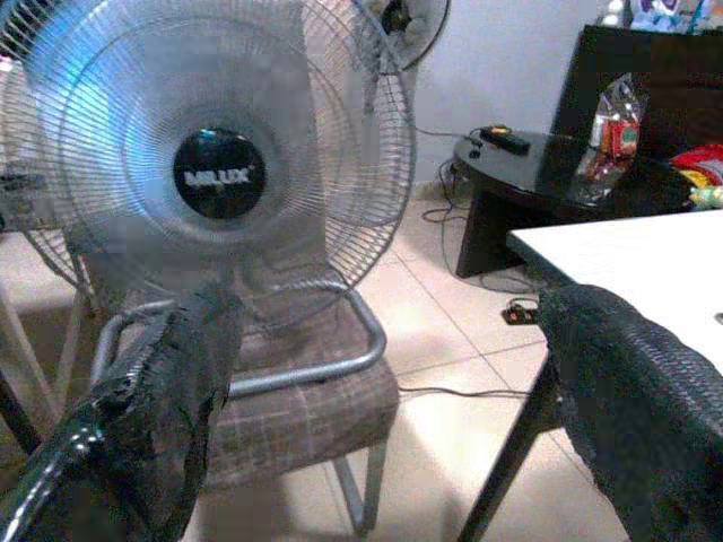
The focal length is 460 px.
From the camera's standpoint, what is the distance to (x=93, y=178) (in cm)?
43.4

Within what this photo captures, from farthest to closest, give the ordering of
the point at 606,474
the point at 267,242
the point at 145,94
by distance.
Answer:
the point at 267,242, the point at 145,94, the point at 606,474

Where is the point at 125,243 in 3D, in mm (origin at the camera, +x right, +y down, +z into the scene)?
(-243, -25, 468)

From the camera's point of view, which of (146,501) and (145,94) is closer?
(146,501)

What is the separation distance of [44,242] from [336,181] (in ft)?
0.994

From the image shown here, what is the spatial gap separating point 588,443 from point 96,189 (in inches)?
18.73

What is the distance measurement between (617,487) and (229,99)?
0.441m

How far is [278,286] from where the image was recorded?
56.1 cm

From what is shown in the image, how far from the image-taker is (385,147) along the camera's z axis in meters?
0.491

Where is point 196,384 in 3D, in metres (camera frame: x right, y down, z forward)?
(-0.027, 0.019, 0.075)

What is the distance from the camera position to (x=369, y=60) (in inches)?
17.49

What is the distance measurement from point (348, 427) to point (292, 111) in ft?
1.331

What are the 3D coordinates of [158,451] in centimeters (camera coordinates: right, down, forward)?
(-2.9, 2.6, 6.4)

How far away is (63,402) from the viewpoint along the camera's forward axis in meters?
0.942

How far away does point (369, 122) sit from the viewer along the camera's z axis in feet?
1.562

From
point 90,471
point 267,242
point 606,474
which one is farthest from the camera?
point 267,242

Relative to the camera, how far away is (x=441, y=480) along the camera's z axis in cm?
89.9

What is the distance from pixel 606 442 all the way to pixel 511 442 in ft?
1.622

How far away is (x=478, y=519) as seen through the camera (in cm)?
60.5

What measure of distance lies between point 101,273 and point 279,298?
20.2 cm

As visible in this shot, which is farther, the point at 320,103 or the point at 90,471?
the point at 320,103

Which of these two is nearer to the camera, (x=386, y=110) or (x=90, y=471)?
(x=90, y=471)

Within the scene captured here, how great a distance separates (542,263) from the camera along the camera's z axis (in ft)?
1.307
